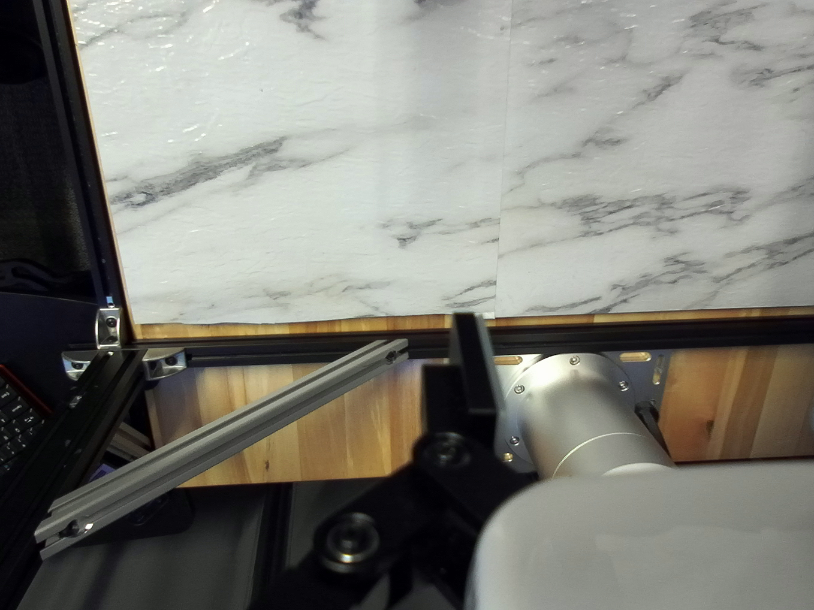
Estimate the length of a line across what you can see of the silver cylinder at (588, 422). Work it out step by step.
Physical span ~ 8.9 cm
Edges: (530, 455), (626, 402)
Apparent span = sqrt((626 - 530)**2 + (455 - 402)**2) = 110 px
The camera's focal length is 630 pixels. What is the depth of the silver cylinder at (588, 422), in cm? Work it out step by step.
Distance from the camera = focal length * physical span / apparent span = 630 * 8.9 / 110 = 51.0 cm
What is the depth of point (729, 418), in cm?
61.4
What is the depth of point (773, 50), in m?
0.47
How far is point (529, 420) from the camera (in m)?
0.55
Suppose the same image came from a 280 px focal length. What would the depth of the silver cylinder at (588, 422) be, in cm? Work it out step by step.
Distance from the camera = focal length * physical span / apparent span = 280 * 8.9 / 110 = 22.7 cm
